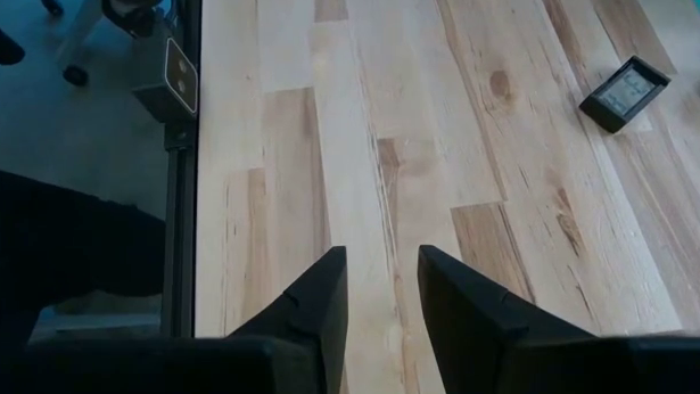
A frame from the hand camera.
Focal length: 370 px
For this image, determine the depth of the spot at x=686, y=194.
Answer: Roughly 26.8 cm.
What is the true 3D distance from the spot at x=60, y=56 to the spot at x=500, y=226?
Answer: Roughly 166.2 cm.
What's the distance from my viewpoint to the spot at x=500, y=226?
Answer: Roughly 26.2 cm.
What's the distance to the spot at x=357, y=8 from the camera position?
Answer: Roughly 33.8 cm.
If I'm looking through this camera, how far away is the spot at x=60, y=56?
Answer: Roughly 133.4 cm.
From where this photo was taken, how far away is the spot at x=59, y=74?
Answer: Roughly 133.0 cm.
